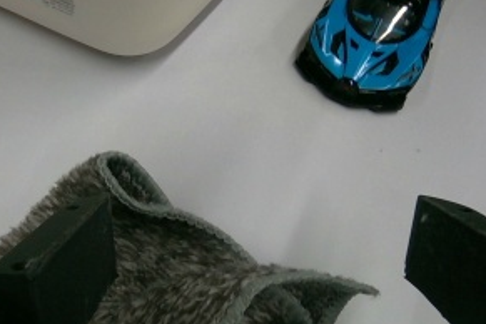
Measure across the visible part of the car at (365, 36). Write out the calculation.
Physical size ~ 6.5 cm
Opposite edges: (316, 20), (427, 57)
Apparent size = sqrt((427 - 316)**2 + (57 - 20)**2) = 117 px
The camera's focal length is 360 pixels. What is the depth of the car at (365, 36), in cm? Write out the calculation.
Depth = focal length * physical size / apparent size = 360 * 6.5 / 117 = 20.0 cm
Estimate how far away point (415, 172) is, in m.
0.190
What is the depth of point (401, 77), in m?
0.196
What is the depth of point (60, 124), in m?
0.181
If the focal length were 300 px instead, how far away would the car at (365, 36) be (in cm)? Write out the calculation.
Depth = focal length * physical size / apparent size = 300 * 6.5 / 117 = 16.7 cm
